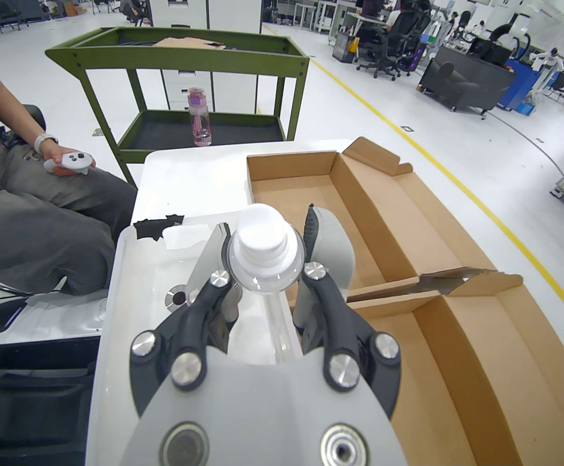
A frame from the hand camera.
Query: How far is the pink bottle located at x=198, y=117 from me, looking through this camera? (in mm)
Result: 817 mm
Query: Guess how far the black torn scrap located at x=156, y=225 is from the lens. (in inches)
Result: 11.6 in
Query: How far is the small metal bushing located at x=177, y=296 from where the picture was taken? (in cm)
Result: 28.3 cm
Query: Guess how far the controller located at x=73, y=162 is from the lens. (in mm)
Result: 522 mm
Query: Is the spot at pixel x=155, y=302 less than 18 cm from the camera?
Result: no
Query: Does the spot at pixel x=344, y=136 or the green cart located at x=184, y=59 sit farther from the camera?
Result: the spot at pixel x=344, y=136
